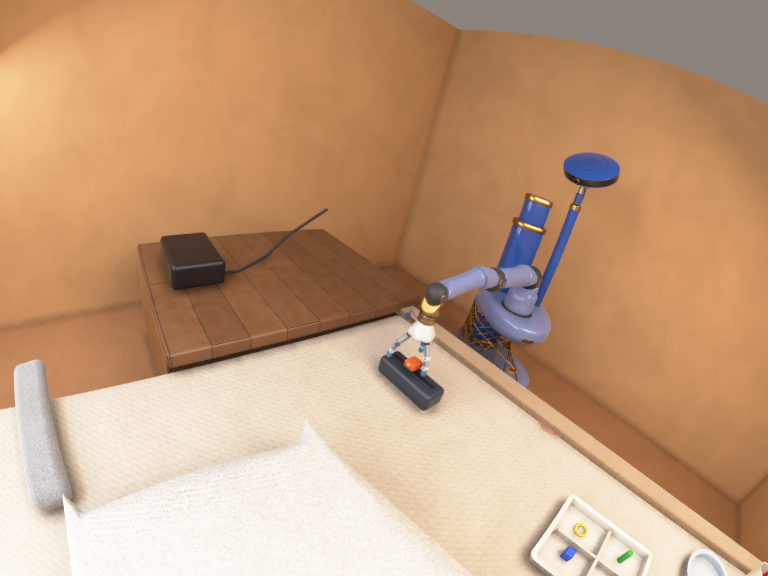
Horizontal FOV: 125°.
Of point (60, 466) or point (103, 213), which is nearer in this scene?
point (60, 466)

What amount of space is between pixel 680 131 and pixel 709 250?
0.72 m

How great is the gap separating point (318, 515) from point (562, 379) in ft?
7.17

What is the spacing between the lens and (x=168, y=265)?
1.19m

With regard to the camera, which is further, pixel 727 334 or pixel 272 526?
pixel 727 334

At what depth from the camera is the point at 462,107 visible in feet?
8.25

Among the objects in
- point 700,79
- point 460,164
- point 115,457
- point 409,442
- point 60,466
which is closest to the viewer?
point 60,466

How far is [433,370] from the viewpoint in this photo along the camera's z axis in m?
1.29

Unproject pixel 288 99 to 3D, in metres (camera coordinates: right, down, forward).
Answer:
(-0.581, -1.147, 1.874)

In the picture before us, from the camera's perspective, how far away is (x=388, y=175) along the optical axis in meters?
2.72

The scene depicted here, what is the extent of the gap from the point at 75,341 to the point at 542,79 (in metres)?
3.35

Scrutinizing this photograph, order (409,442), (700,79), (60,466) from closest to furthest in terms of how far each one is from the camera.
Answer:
(60,466), (409,442), (700,79)

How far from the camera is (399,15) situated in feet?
6.51

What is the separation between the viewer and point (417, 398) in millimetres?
1079

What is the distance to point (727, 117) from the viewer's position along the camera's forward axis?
1.15 m

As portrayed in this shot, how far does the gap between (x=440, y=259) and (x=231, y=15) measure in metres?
2.38

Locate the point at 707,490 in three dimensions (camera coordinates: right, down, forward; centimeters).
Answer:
(212.2, 132.8, 131.8)

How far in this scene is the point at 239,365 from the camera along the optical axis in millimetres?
1059

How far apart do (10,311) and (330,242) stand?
205.8cm

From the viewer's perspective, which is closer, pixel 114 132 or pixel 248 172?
pixel 114 132

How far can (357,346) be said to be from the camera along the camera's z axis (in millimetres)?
1316

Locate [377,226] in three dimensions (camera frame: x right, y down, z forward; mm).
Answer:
(-55, -518, 2930)

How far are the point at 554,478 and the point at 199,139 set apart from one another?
2.24 m
